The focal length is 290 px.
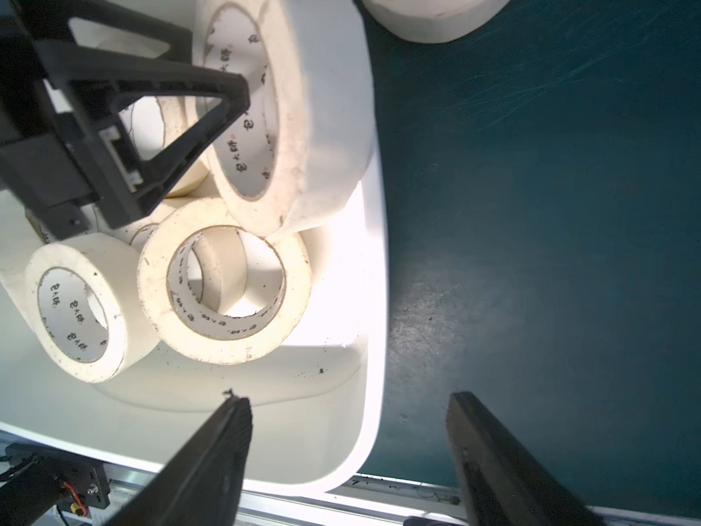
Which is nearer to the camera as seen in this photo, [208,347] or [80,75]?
[80,75]

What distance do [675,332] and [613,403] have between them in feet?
0.199

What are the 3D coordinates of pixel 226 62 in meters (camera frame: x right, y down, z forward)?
(-0.066, -0.100, 0.152)

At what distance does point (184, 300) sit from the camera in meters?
0.214

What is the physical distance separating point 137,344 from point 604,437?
0.374 meters

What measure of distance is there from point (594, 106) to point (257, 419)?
32.1cm

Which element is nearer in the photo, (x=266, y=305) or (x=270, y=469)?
(x=270, y=469)

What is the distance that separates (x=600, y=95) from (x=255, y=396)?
1.097 ft

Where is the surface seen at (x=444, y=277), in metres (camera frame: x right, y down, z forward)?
(0.073, 0.010, 0.233)

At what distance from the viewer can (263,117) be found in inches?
6.99

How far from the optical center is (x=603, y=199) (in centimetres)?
19.8

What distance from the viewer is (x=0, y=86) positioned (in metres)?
0.092

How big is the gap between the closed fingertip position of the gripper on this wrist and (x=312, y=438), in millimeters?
146

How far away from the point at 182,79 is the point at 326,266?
157 millimetres

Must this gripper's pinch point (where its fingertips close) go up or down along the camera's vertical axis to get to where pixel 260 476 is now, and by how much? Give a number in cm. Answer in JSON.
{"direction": "down", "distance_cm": 8.8}

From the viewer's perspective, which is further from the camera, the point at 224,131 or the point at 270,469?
the point at 270,469

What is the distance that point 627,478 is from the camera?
23.3cm

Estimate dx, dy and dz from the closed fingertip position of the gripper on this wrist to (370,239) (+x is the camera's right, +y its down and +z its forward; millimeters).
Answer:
(13, -60, 55)

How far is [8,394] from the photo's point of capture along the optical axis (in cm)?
29.8

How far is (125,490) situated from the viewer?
39.7 centimetres

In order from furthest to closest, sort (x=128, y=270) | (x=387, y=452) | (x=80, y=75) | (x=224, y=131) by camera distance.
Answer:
(x=387, y=452), (x=128, y=270), (x=224, y=131), (x=80, y=75)

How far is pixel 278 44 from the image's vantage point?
4.08 inches

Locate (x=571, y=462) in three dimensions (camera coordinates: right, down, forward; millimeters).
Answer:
(173, 146, 241)

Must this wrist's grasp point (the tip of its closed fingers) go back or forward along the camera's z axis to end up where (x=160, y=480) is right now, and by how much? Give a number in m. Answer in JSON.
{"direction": "back", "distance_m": 0.028}

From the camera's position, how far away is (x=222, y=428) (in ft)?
0.282

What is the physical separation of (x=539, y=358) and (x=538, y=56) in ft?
0.642

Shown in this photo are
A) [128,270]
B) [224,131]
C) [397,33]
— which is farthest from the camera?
[128,270]
